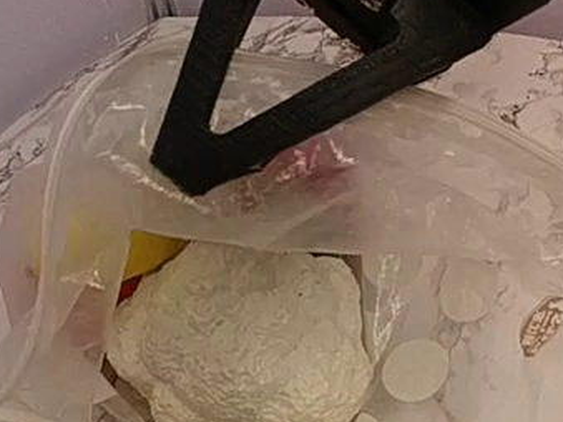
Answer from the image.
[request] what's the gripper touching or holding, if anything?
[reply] it looks like its tip is resting against the clear plastic bag, and it isn't clearly holding anything.
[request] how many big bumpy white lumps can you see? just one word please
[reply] one
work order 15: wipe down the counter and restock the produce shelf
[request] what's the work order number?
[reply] it's work order 15.
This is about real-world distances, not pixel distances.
[request] Say how far the spot at pixel (361, 409) is from the spot at pixel (5, 173). Tell me briefly.
[reply] I'd say 40.2 cm.
[request] In three-dimensional space, how far apart are the zip-top bag near (489, 358) and the white cauliflower near (239, 349)? Tell me briefly.
[reply] I get 12.2 cm.
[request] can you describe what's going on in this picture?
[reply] a black gripper is reaching over a clear plastic bag on a white, marble-patterned surface. a bumpy, off-white thing that looks like a cauliflower shows at the bag's opening, with bits of yellow and red behind it. the bag has pale round dots printed on it.
